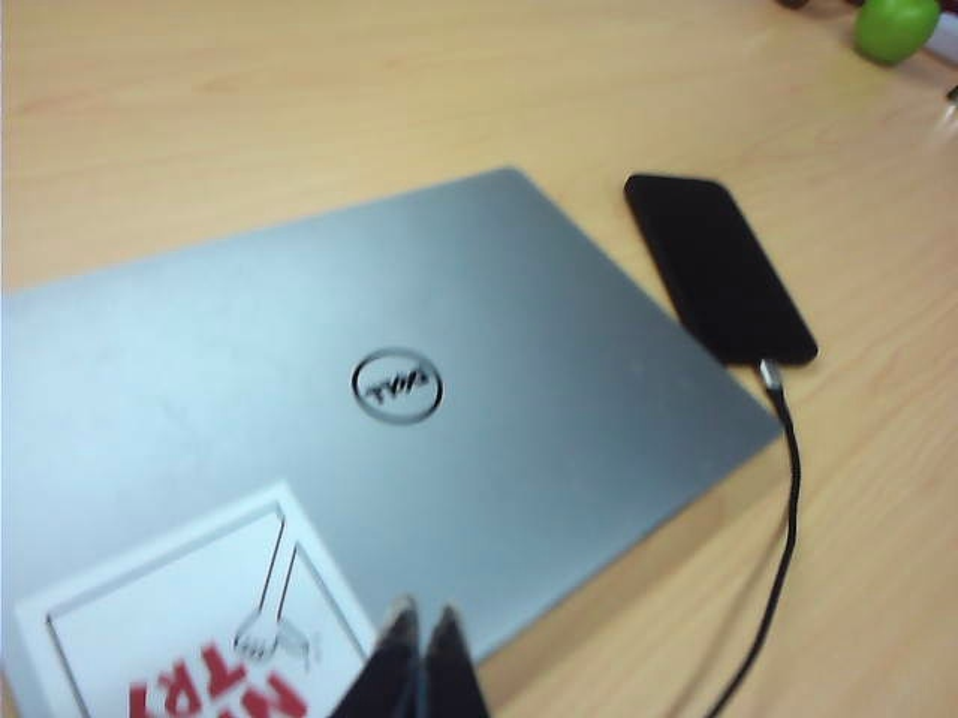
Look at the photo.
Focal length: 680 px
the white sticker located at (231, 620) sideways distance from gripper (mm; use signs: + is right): -77
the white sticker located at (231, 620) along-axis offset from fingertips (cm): 9
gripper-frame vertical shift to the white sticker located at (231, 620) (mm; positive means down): 104
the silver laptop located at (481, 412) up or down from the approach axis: down
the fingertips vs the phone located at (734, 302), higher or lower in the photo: lower
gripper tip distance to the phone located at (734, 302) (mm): 360
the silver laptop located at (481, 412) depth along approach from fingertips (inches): 7
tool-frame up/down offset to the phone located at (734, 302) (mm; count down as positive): 89
